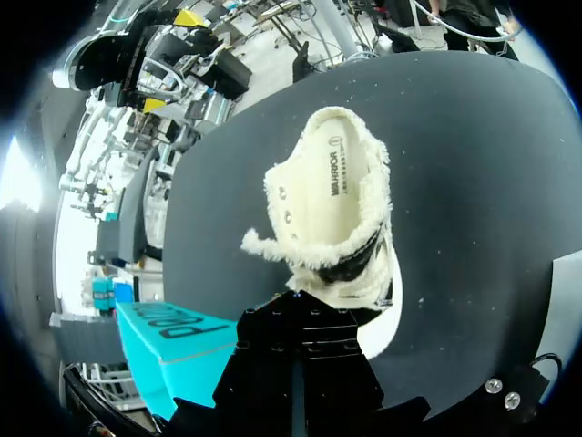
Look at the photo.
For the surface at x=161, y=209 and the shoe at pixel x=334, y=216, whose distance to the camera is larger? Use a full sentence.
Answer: Between the surface at x=161, y=209 and the shoe at pixel x=334, y=216, the greater distance from the camera belongs to the surface at x=161, y=209.
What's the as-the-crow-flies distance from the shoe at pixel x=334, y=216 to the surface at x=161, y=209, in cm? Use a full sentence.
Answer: Going straight from the shoe at pixel x=334, y=216 to the surface at x=161, y=209 covers 270.9 centimeters.
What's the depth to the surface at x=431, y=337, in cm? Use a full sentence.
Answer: The estimated depth of the surface at x=431, y=337 from the camera is 12.9 centimeters.
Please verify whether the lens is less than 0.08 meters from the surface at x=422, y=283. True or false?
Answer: False
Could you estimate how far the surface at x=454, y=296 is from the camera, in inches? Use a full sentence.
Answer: The surface at x=454, y=296 sits 5.0 inches from the camera.
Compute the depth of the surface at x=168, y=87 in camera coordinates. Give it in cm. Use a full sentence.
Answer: The range from the camera to the surface at x=168, y=87 is 151.9 centimeters.
